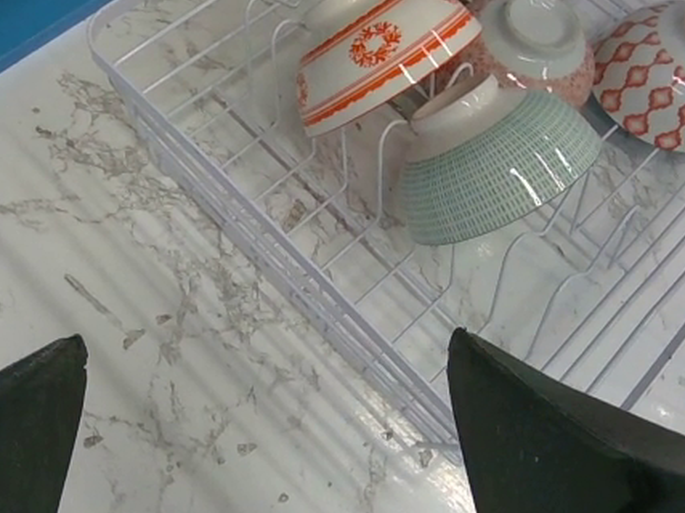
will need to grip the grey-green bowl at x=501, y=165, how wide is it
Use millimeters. 101 millimeters.
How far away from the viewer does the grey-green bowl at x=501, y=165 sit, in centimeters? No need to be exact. 30 centimeters.
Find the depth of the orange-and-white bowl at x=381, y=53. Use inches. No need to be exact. 12 inches.
